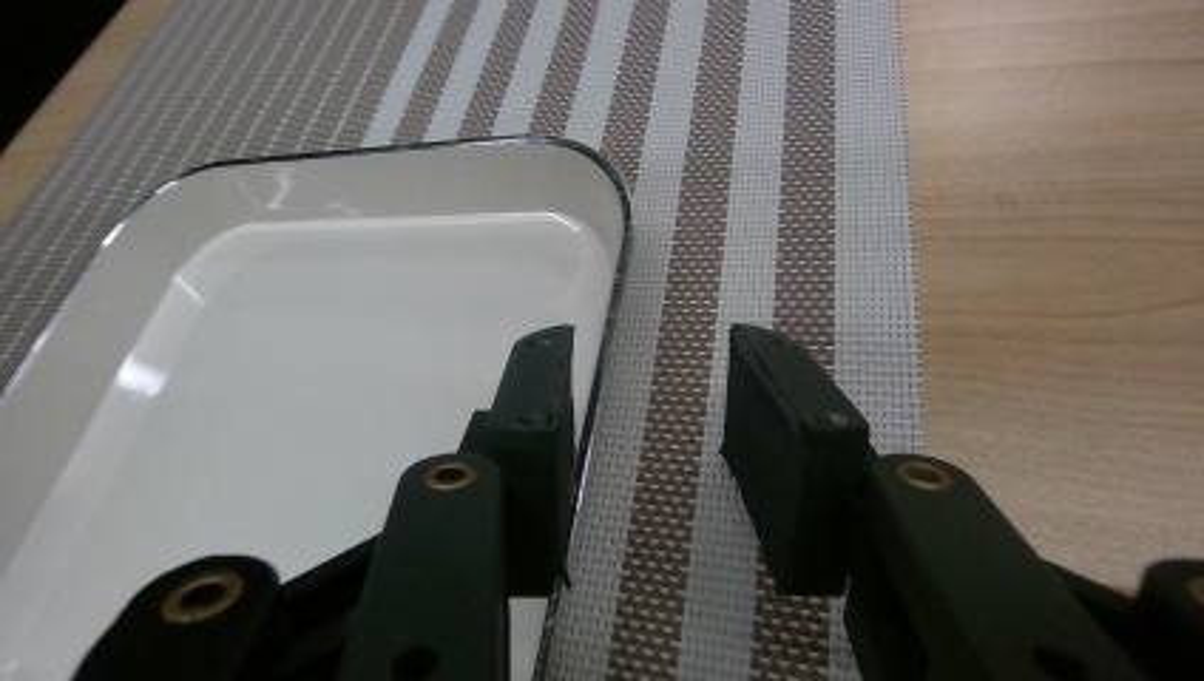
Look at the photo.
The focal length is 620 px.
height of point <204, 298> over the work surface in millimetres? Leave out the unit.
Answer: 0
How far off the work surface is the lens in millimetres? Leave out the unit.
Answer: 108
